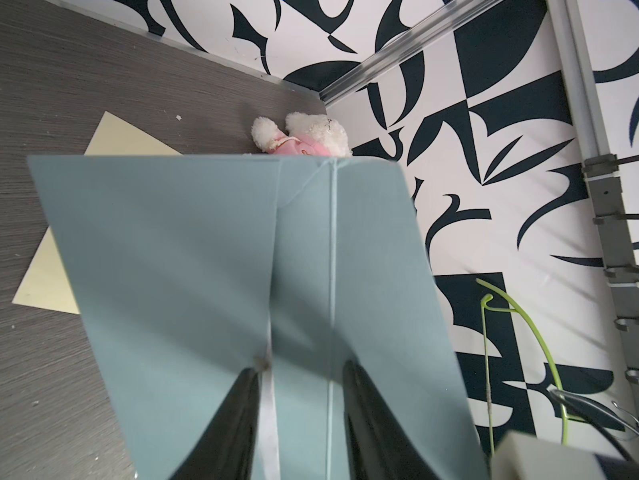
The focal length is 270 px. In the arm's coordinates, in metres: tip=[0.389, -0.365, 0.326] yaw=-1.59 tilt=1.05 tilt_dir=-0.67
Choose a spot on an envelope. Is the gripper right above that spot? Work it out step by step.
Envelope: at (300, 221)
Going straight down, the gripper lands at: (292, 380)
Offset right in the picture ~ -0.020 m (measured in the arm's xy plane; from this camera angle, the point appears right of the landing spot)
Offset up in the picture ~ 0.048 m
Picture right, in the arm's axes = (cos(yaw), sin(yaw)) = (cos(-1.59), sin(-1.59)) = (-0.019, -1.000)
Picture up, in the arm's axes = (-sin(yaw), cos(yaw)) = (1.000, -0.019)
Move = offset right * picture right + offset up * picture up = -0.020 * (-0.019, -1.000) + 0.048 * (1.000, -0.019) = (0.048, 0.019) m
New position = tip + move = (0.389, -0.365) + (0.048, 0.019) = (0.437, -0.346) m
Length of the move = sqrt(0.048**2 + 0.019**2) = 0.052 m
Lined up (within 0.02 m)? 0.052 >= 0.02, so no
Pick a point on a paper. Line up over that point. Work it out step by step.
Paper: at (44, 291)
Going straight down, the gripper lands at: (292, 380)
Offset right in the picture ~ -0.057 m
Offset up in the picture ~ 0.046 m
Picture right, in the arm's axes = (cos(yaw), sin(yaw)) = (cos(-1.59), sin(-1.59)) = (-0.019, -1.000)
Picture up, in the arm's axes = (-sin(yaw), cos(yaw)) = (1.000, -0.019)
Move = offset right * picture right + offset up * picture up = -0.057 * (-0.019, -1.000) + 0.046 * (1.000, -0.019) = (0.047, 0.056) m
New position = tip + move = (0.389, -0.365) + (0.047, 0.056) = (0.436, -0.309) m
Length of the move = sqrt(0.047**2 + 0.056**2) = 0.073 m
Lined up already (within 0.02 m)? 0.073 >= 0.02, so no
